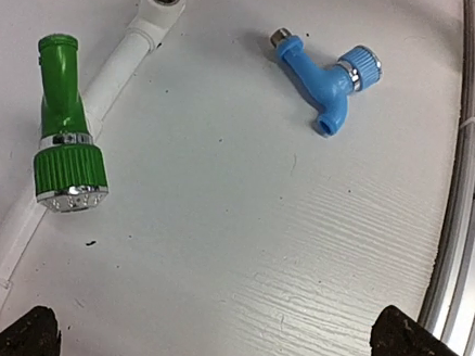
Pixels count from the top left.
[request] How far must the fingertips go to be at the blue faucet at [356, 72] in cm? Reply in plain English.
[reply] Right now, the blue faucet at [356, 72] is 27.3 cm from the gripper tips.
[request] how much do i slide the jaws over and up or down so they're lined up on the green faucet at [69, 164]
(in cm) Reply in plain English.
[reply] To aim the arm at the green faucet at [69, 164], jog it 7.3 cm left and 0.4 cm up.
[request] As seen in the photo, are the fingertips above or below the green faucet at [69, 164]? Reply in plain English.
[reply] In the photo, the fingertips are below the green faucet at [69, 164].
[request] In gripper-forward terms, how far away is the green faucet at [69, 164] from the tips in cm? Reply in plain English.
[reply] In the gripper's forward direction, the gap from the tips to the green faucet at [69, 164] measures 8.7 cm.
